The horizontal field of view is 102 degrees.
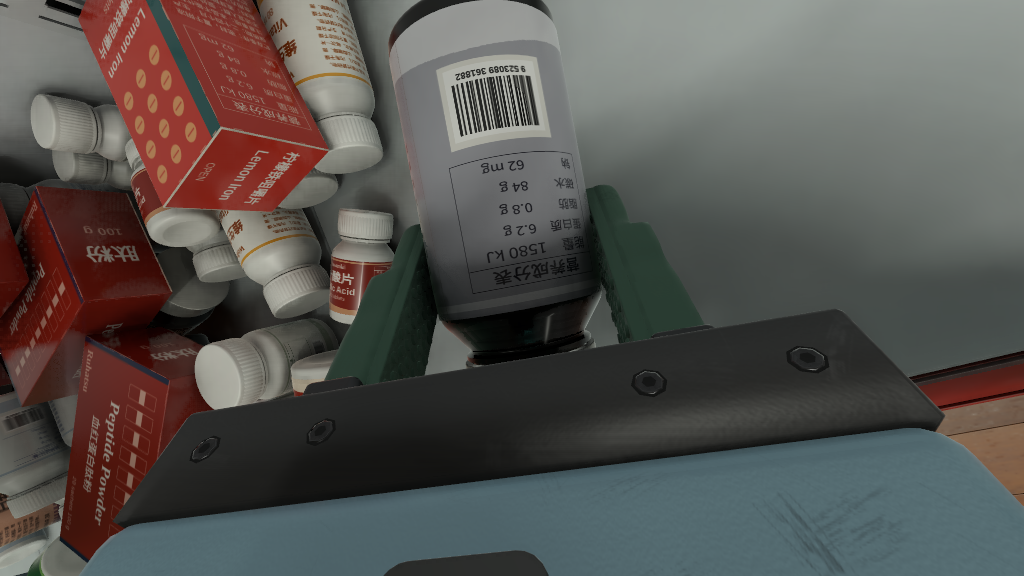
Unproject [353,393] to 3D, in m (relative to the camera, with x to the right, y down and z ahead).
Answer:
(-0.027, 0.018, 0.071)

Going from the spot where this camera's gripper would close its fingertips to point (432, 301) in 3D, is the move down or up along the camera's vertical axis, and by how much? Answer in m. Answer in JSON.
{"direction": "down", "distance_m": 0.025}

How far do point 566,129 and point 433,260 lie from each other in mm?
54

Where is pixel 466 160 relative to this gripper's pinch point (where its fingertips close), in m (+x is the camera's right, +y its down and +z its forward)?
(-0.012, -0.013, -0.040)

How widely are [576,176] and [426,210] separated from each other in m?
0.045

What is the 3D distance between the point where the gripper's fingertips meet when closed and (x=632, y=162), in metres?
0.078

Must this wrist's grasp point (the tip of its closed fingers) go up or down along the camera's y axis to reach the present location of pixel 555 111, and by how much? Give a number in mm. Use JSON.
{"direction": "up", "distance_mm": 29}

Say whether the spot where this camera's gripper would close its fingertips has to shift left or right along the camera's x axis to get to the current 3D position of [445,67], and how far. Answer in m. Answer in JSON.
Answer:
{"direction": "left", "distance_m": 0.017}

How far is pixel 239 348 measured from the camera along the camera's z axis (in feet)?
0.769

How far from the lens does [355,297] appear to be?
234mm

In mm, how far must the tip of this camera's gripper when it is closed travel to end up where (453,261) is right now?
40

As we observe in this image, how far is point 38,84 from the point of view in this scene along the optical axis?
0.229 m

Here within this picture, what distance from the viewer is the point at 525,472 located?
5.3cm

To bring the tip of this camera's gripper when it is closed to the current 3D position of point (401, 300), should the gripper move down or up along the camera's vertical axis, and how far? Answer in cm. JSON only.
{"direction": "down", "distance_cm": 2.4}

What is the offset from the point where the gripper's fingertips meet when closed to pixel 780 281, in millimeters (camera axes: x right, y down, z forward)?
(111, 18, 22)

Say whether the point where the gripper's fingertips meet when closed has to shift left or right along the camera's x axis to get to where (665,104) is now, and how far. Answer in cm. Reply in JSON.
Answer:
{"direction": "right", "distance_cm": 6.7}

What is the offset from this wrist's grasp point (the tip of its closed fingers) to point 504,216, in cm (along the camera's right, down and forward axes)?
(-0.2, 0.2, -4.0)

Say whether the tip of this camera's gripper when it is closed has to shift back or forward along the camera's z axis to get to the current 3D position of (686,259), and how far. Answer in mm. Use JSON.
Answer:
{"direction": "forward", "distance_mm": 36}

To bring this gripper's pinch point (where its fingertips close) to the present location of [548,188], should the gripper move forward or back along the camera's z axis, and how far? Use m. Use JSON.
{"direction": "back", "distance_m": 0.037}

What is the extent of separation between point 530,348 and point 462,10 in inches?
3.64
